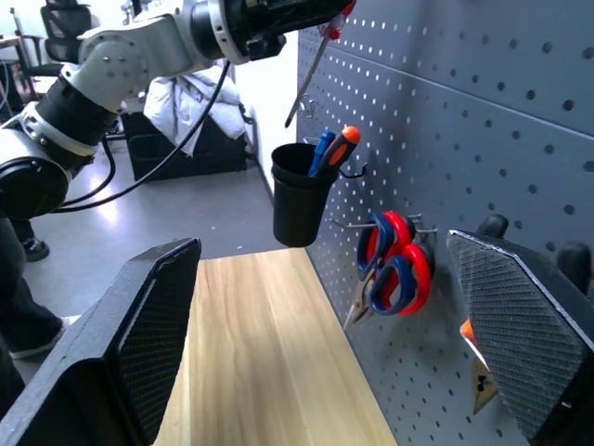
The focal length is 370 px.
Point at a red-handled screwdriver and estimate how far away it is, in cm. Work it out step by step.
Pixel: (343, 146)
Edge pixels: (321, 175), (356, 128)
Size in the image = √((356 - 321)² + (175 - 128)²) = 59 px
True size ≈ 6.0 cm
Depth = focal length × true size / size in the image = 370 × 6.0 / 59 = 37.6 cm
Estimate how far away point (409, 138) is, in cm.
33.1
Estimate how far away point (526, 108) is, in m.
0.213
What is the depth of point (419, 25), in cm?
30.0
